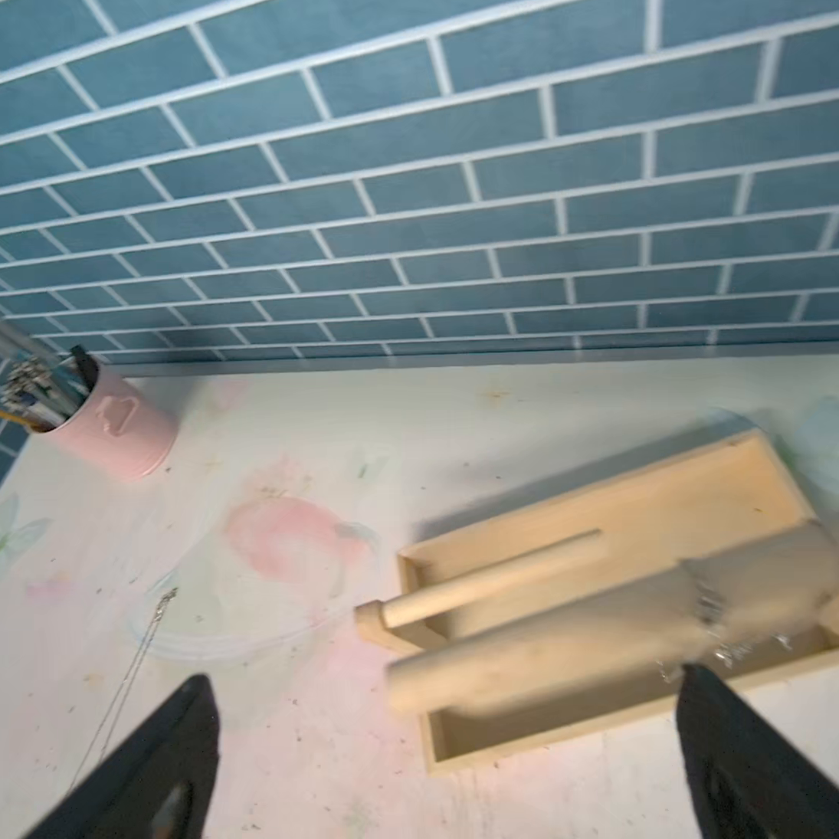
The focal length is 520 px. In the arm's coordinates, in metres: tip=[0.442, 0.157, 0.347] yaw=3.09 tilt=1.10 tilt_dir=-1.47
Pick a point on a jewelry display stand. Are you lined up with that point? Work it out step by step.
Jewelry display stand: at (575, 636)
Spot straight below the gripper: (575, 764)
Offset right in the image ≈ 0.023 m
Offset up in the image ≈ 0.027 m
Image right, in the arm's axes = (cos(yaw), sin(yaw)) = (cos(3.09), sin(3.09)) = (-0.999, 0.052)
Image up, in the arm's axes = (-sin(yaw), cos(yaw)) = (-0.052, -0.999)
Move = offset right · image right + offset up · image up = 0.023 · (-0.999, 0.052) + 0.027 · (-0.052, -0.999) = (-0.024, -0.026) m
Goal = tip + move = (0.442, 0.157) + (-0.024, -0.026) = (0.418, 0.131) m
Distance to move = √((-0.024)² + (-0.026)²) = 0.035 m
Lined up (within 0.02 m)? 0.035 ≥ 0.02, so no
